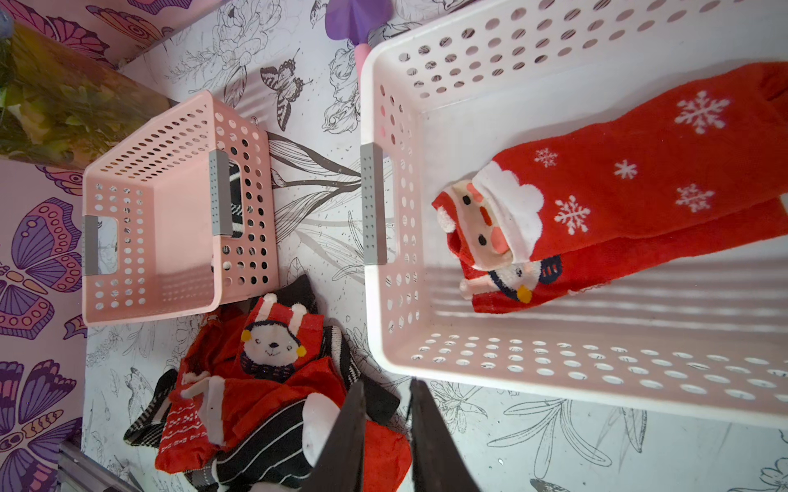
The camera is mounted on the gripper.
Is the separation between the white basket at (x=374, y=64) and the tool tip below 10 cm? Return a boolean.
false

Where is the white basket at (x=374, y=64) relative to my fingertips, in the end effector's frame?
left: 1.0 cm / up: 10.5 cm / forward: 16.6 cm

